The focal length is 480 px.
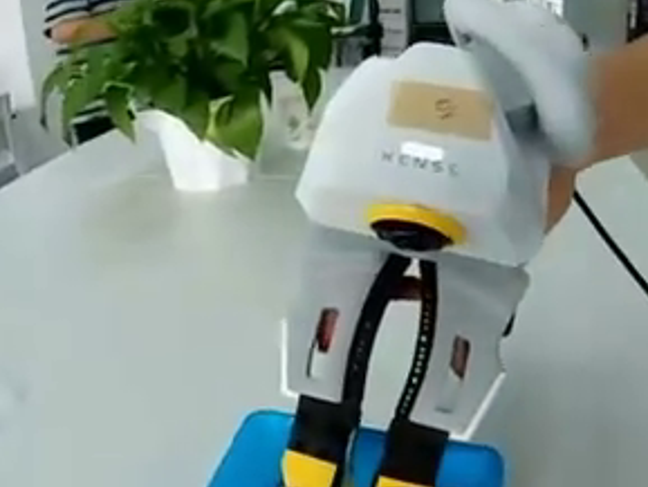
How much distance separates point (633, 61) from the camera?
174 millimetres

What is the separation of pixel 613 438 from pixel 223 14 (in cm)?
52.1

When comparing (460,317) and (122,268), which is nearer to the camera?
(460,317)

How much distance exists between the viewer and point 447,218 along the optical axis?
4.41 inches

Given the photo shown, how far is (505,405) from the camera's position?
26.9 centimetres

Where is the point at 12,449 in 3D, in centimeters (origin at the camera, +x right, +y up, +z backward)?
(-22.1, -13.8, -25.6)

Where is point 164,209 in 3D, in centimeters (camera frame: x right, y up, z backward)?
(-21.1, 4.6, -60.3)

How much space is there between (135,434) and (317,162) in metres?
0.240

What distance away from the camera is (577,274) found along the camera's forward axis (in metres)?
0.385

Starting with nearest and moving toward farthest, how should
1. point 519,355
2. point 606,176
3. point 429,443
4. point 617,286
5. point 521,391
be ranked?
point 429,443, point 521,391, point 519,355, point 617,286, point 606,176

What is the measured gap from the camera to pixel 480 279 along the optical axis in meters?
0.160

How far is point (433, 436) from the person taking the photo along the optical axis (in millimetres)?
154

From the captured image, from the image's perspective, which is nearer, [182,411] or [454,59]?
[454,59]

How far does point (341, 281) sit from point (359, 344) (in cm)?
2.4

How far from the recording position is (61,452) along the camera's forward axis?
257 mm

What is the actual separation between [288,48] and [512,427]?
0.468m

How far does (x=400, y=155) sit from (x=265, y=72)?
1.567ft

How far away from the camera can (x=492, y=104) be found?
4.29 inches

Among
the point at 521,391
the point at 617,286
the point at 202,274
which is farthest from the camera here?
the point at 202,274

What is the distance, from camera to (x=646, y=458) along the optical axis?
20.9 centimetres

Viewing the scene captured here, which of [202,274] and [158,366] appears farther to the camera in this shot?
[202,274]

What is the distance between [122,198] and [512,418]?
23.86 inches

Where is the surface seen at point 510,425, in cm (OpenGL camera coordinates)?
(11.1, -10.8, -25.4)
